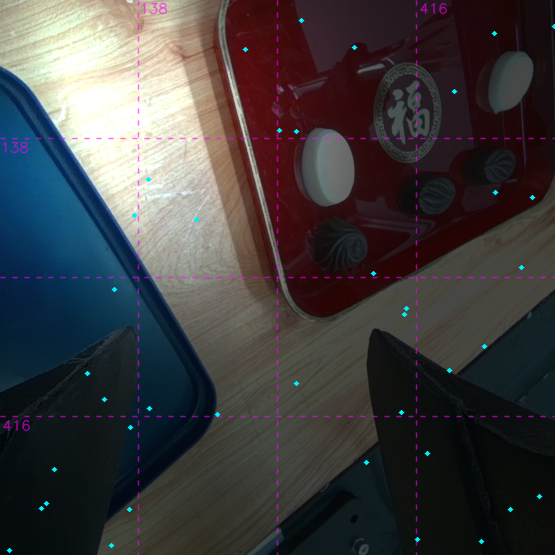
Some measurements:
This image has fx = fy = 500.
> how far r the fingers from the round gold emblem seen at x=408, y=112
roughly 20.3cm
